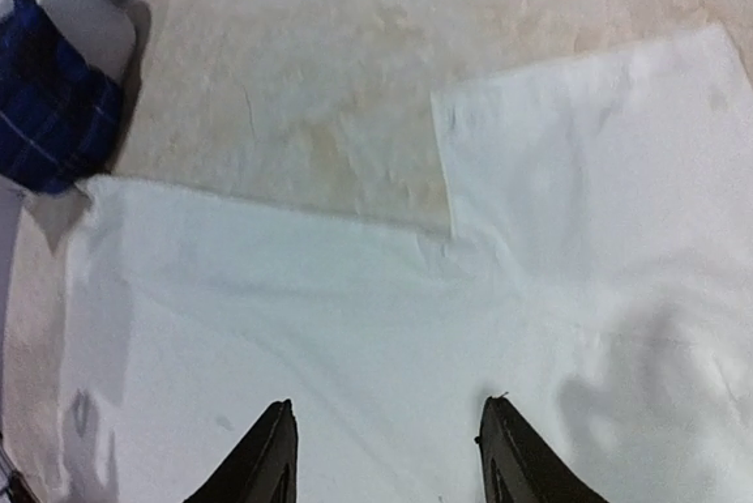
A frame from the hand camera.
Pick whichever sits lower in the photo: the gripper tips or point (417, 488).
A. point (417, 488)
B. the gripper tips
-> A. point (417, 488)
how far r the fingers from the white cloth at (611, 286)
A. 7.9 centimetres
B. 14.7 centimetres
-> B. 14.7 centimetres
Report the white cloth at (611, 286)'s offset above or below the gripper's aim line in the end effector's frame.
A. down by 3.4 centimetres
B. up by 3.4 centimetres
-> A. down by 3.4 centimetres
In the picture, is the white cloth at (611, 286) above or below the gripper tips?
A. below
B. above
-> B. above
